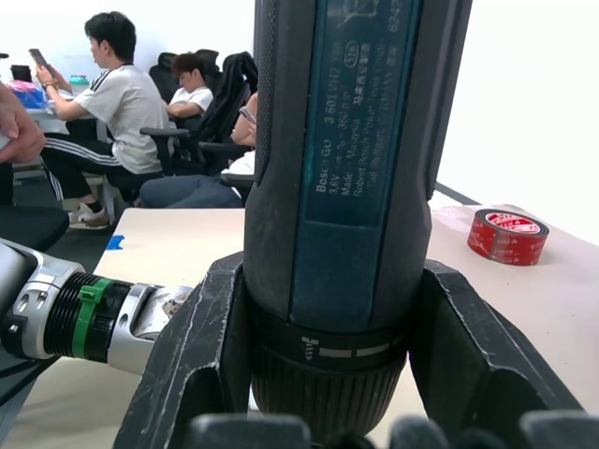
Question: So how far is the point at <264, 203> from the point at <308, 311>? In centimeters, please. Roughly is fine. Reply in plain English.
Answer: The point at <264, 203> and the point at <308, 311> sit about 2 cm from each other.

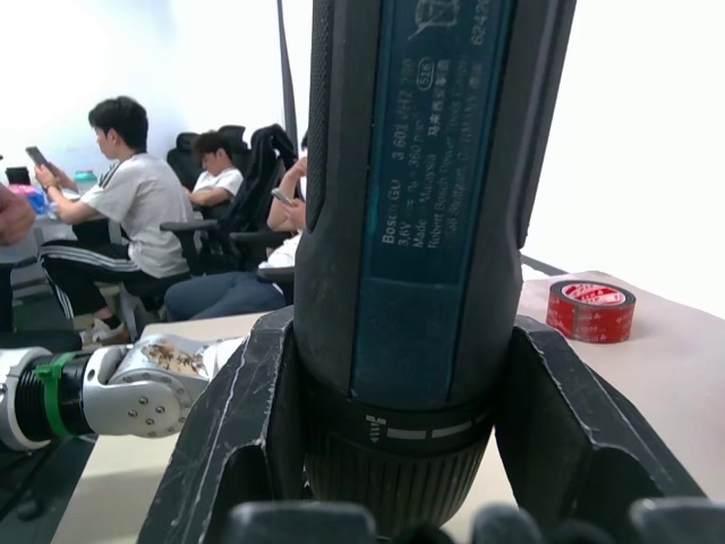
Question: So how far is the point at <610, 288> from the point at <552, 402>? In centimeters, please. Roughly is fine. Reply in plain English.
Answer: The point at <610, 288> and the point at <552, 402> sit about 63 cm from each other.

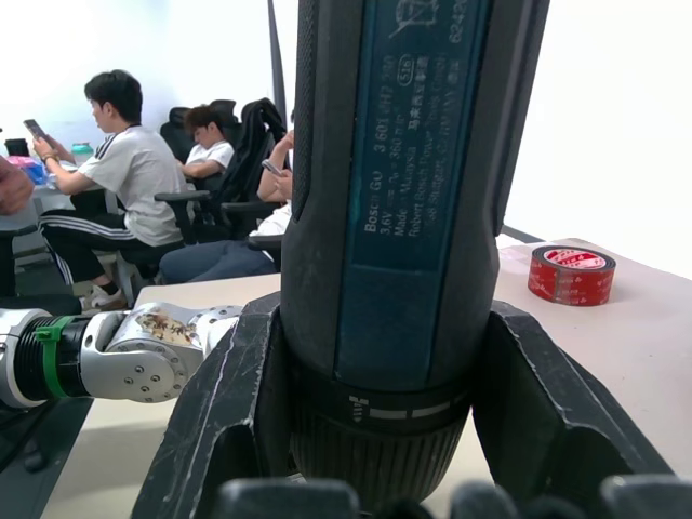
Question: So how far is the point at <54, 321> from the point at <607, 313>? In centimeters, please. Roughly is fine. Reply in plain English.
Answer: The point at <54, 321> and the point at <607, 313> sit about 58 cm from each other.

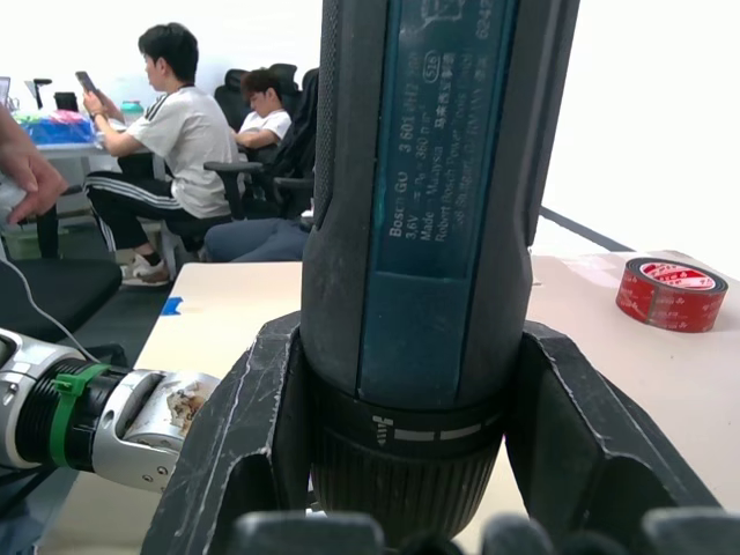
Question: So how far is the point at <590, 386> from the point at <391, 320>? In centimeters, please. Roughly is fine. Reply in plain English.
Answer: The point at <590, 386> and the point at <391, 320> sit about 3 cm from each other.

